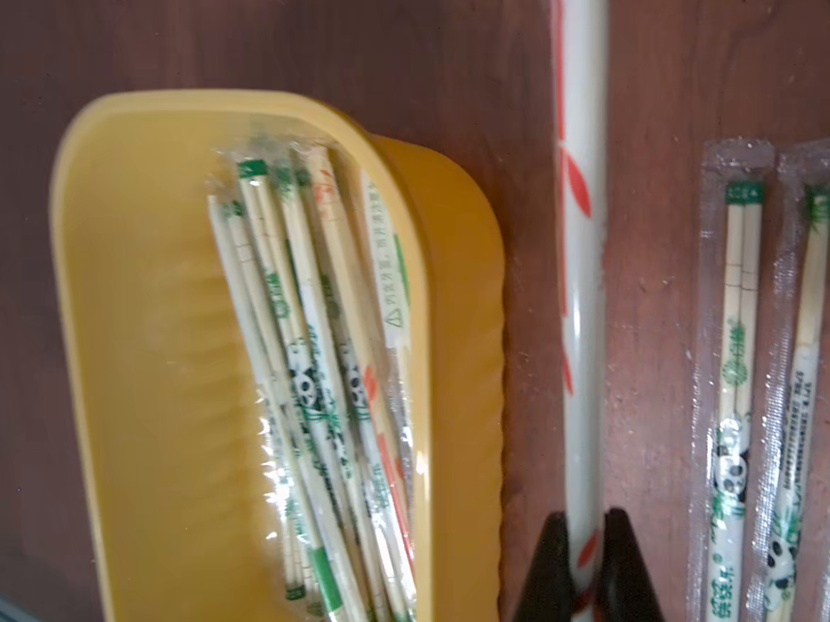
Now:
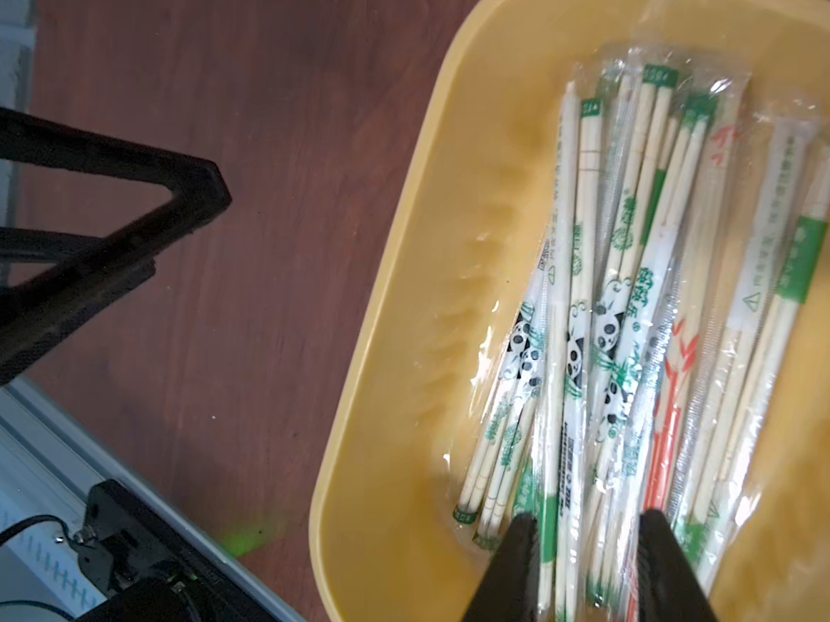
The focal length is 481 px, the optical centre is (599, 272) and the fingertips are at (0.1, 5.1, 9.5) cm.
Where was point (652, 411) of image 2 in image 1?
[376, 443]
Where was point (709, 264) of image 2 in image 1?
[354, 303]
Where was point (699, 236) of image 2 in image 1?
[338, 283]
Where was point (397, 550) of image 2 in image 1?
out of view
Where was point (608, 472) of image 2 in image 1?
[367, 510]
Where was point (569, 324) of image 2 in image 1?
[276, 395]
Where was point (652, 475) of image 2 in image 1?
[393, 497]
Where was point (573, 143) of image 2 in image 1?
[227, 243]
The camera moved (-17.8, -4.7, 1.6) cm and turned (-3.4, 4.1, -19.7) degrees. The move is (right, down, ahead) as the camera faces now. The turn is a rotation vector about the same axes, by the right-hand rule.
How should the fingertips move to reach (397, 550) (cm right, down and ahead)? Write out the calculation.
Match in image 1: out of view, so can't triangulate
Estimated depth: about 19.9 cm
Right of the camera: about -8.4 cm
Down from the camera: about 10.8 cm
From the fingertips = (right, down, depth) - fingertips = (-8.4, 10.8, 19.9) - (0.1, 5.1, 9.5) = (-8.5, 5.7, 10.4) cm
Would closing now pinch that exact spot? no
